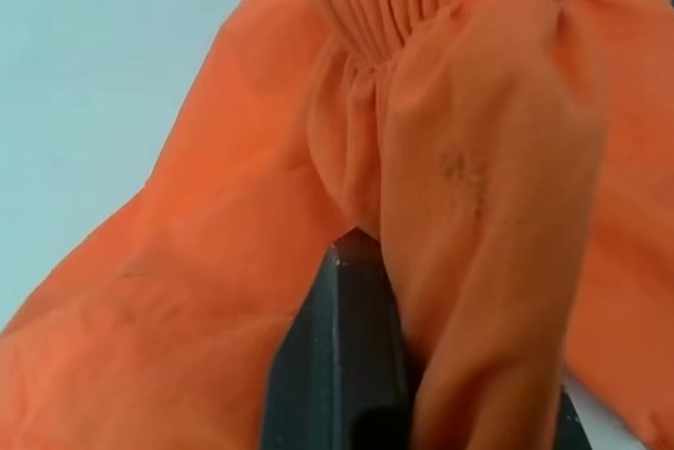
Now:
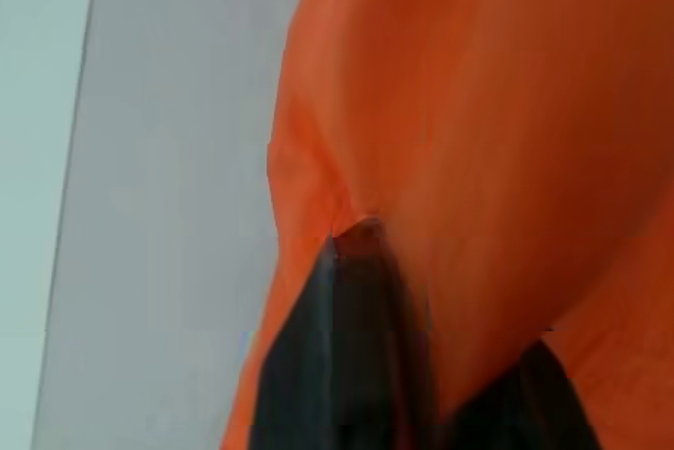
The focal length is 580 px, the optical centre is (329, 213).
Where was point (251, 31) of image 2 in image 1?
[12, 245]
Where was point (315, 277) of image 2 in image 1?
on the gripper
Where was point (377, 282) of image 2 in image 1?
on the gripper
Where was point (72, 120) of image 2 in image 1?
out of view
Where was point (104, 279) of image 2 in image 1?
out of view
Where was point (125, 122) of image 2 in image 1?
out of view
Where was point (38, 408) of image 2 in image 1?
out of view
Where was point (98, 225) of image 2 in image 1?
out of view
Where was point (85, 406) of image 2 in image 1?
out of view
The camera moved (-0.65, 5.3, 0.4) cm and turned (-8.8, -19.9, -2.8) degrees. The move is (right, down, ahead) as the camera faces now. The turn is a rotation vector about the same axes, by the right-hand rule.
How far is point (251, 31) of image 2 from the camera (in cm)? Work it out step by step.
Same point in image 1: (12, 245)
Lens distortion: small
Without the rotation = (12, 245) rotated by (8.8, 19.9, 2.8) degrees = (240, 147)
Parallax in y = 147 - 31 = 116 px
Pixels from centre = 147 - 213 = -66 px
Depth = (focal length * move down - pixels from centre * move ahead) / parallax = (580 * 5.3 - (-66) * 0.4) / 116 = (3074 - (-26.4)) / 116 = 3100.4 / 116 = 26.7 cm
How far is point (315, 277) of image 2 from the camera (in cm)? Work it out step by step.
Same point in image 1: it moves with the camera, so can't triangulate
Depth ~ 7.4 cm
